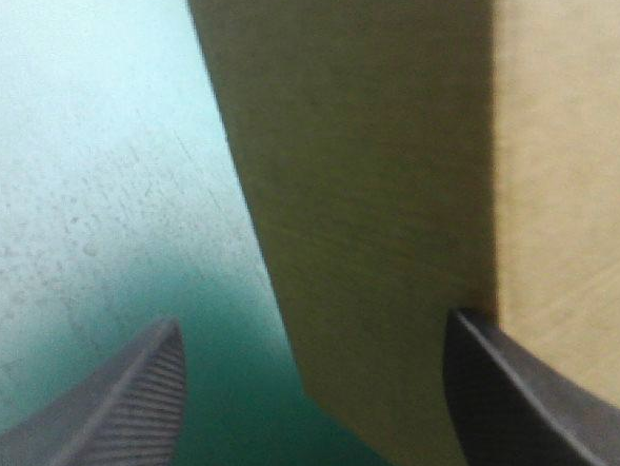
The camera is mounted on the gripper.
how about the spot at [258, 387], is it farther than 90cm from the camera no
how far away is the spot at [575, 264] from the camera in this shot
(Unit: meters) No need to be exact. The camera is 0.12m from the spot at [575, 264].
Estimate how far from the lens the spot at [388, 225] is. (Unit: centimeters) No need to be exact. It's 13cm away.
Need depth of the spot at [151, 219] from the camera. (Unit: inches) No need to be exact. Depth: 16in.
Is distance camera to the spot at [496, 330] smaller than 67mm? no
